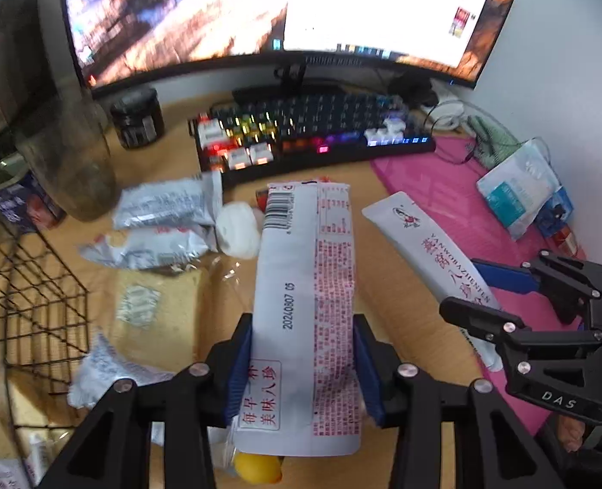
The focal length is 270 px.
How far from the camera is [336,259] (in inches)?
4.91

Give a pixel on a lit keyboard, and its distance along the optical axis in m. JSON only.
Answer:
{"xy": [312, 134], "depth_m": 0.278}

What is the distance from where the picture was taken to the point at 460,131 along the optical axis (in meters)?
0.40

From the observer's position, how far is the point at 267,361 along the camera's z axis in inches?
3.85

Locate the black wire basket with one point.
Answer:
(23, 297)

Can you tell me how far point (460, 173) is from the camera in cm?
32.4

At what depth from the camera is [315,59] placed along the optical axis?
237mm

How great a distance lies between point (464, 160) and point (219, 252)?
380 millimetres

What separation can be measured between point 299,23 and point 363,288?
0.860 feet

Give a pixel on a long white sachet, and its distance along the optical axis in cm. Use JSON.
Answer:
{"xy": [304, 297], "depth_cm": 11.3}

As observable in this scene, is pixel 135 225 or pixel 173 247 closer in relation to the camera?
pixel 173 247

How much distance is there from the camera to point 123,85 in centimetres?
18.2

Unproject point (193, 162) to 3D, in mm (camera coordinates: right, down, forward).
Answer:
(-121, -93, 272)

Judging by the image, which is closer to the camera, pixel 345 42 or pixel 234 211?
pixel 234 211

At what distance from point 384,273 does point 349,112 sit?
211mm

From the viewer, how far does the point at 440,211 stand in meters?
0.28

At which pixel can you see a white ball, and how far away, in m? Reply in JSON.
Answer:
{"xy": [238, 224], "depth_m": 0.189}

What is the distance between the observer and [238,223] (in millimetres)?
189

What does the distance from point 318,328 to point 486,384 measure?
0.07m

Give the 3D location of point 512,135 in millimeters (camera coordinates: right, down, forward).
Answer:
(378, -196, 330)
